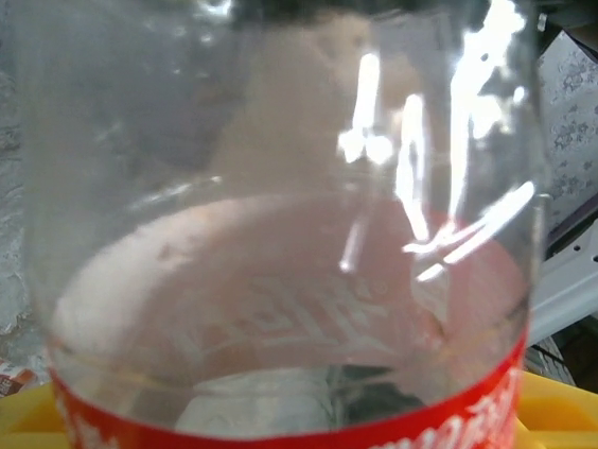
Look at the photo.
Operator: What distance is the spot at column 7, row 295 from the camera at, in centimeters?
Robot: 37
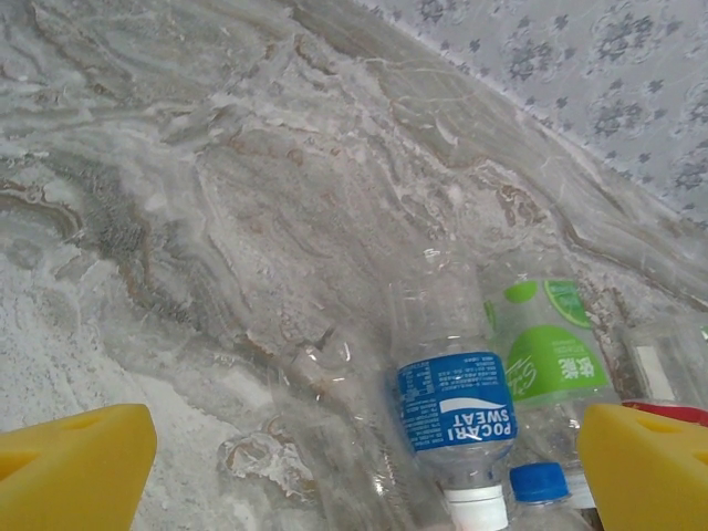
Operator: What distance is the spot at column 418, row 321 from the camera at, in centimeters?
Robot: 31
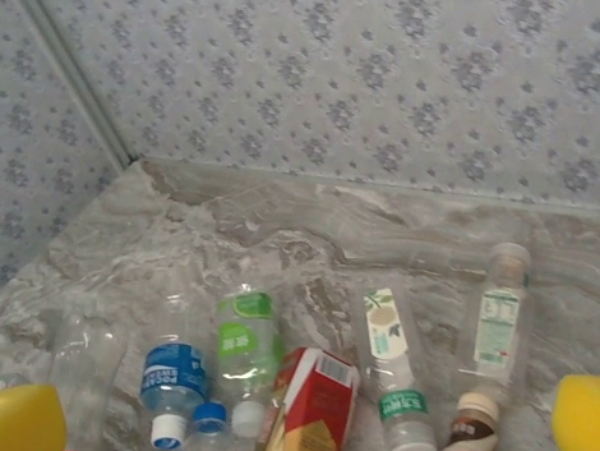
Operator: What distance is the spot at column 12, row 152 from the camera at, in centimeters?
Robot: 80
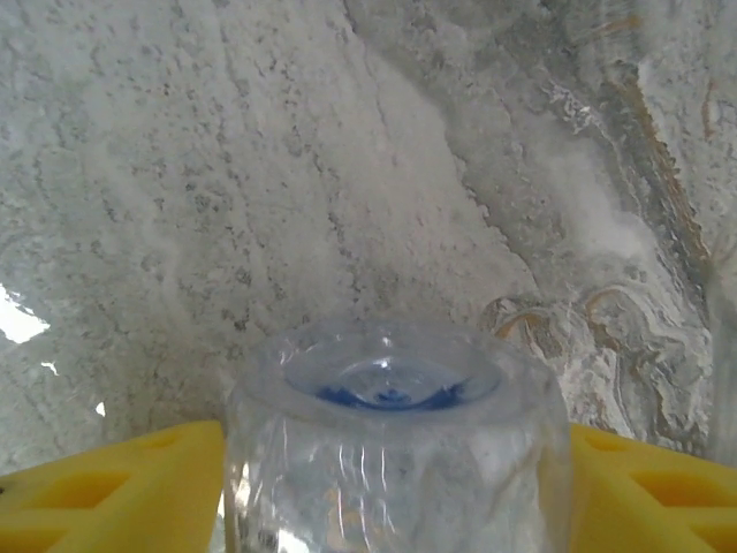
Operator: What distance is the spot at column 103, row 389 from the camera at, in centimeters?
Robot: 9
